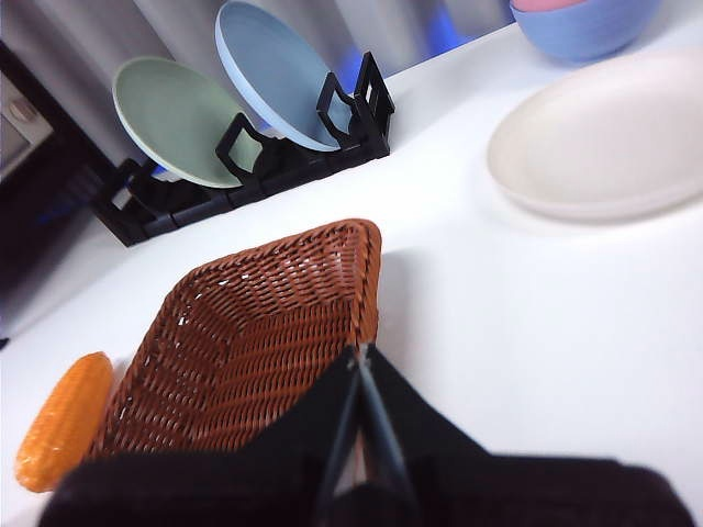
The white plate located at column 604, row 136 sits 41.3 cm from the camera.
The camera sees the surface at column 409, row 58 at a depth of 73.3 cm.
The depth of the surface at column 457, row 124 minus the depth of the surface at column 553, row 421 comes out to 27.7 cm.
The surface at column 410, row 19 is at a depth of 70.2 cm.
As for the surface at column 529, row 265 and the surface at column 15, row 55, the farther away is the surface at column 15, row 55.
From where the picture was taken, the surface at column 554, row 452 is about 26.0 cm away.
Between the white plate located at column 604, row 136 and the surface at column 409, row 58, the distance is 39.8 cm.
